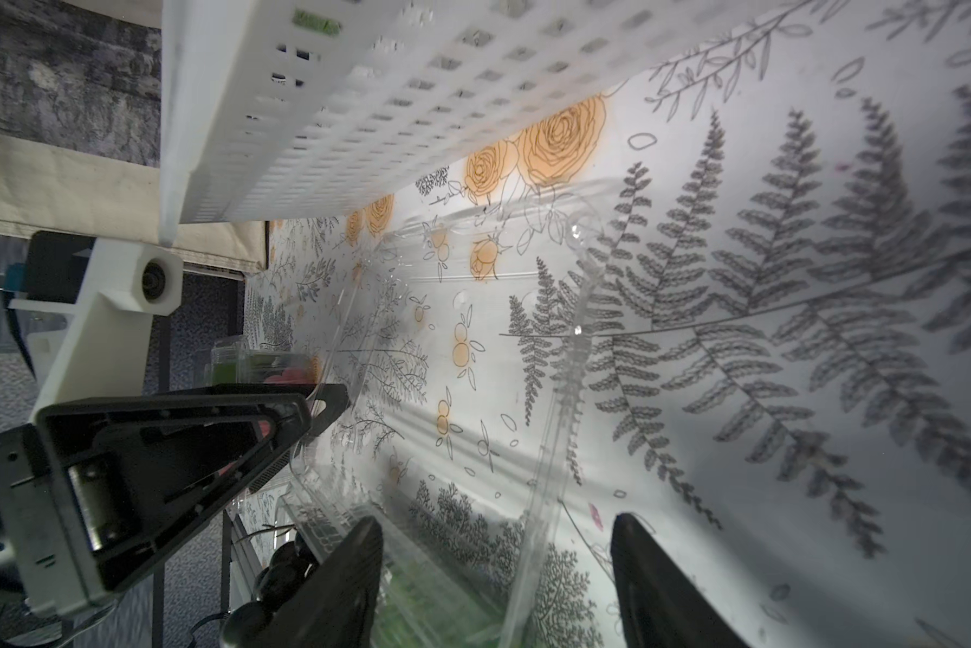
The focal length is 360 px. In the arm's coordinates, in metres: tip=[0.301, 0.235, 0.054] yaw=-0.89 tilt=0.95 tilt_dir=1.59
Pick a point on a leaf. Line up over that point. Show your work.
Leaf: at (846, 73)
Spot straight below the gripper: (586, 494)
Gap right in the picture ≈ 0.067 m
Gap up in the picture ≈ 0.102 m
Picture right, in the arm's axes = (cos(yaw), sin(yaw)) = (cos(-0.89), sin(-0.89)) = (0.629, -0.777)
Picture up, in the arm's axes = (-sin(yaw), cos(yaw)) = (0.777, 0.629)
Move = gap right × picture right + gap up × picture up = 0.067 × (0.629, -0.777) + 0.102 × (0.777, 0.629) = (0.121, 0.012) m
Goal = tip + move = (0.301, 0.235) + (0.121, 0.012) = (0.422, 0.247) m
Distance to move = √(0.121² + 0.012²) = 0.122 m
Lined up to begin with (within 0.02 m)? 0.122 ≥ 0.02, so no
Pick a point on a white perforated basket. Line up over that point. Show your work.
White perforated basket: at (322, 100)
Spot straight below the gripper: (586, 494)
Gap right in the picture ≈ -0.032 m
Gap up in the picture ≈ 0.110 m
Picture right, in the arm's axes = (cos(yaw), sin(yaw)) = (cos(-0.89), sin(-0.89)) = (0.629, -0.777)
Picture up, in the arm's axes = (-sin(yaw), cos(yaw)) = (0.777, 0.629)
Move = gap right × picture right + gap up × picture up = -0.032 × (0.629, -0.777) + 0.110 × (0.777, 0.629) = (0.065, 0.094) m
Goal = tip + move = (0.301, 0.235) + (0.065, 0.094) = (0.366, 0.329) m
Distance to move = √(0.065² + 0.094²) = 0.114 m
Lined up to begin with (within 0.02 m)? 0.114 ≥ 0.02, so no
